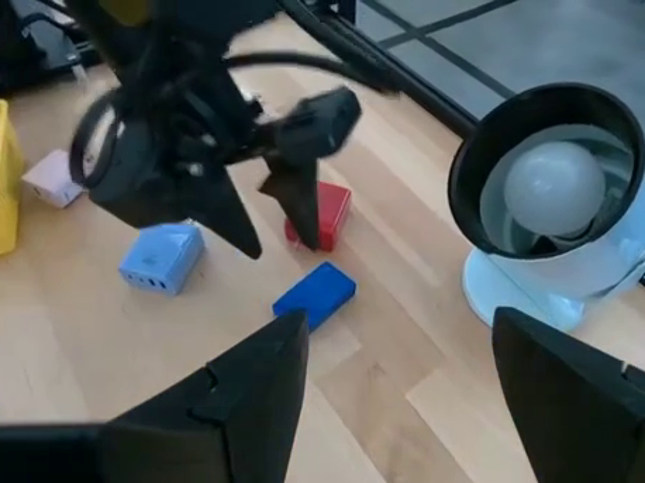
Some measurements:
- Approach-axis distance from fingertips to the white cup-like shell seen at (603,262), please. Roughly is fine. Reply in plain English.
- The forward distance from the fingertips along the tool axis to the white cup-like shell seen at (603,262) is 15 cm.
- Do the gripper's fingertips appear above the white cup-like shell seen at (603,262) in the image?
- No.
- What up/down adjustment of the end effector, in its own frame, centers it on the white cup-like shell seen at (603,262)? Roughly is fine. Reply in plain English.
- The TCP, moving up or down in the gripper's own frame to center on the white cup-like shell seen at (603,262), needs to go 4 cm down.
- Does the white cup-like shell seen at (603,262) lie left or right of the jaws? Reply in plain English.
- From the hand's current position, the white cup-like shell seen at (603,262) is to the right.
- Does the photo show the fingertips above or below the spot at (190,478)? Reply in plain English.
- The fingertips appear above the spot at (190,478) in the photo.
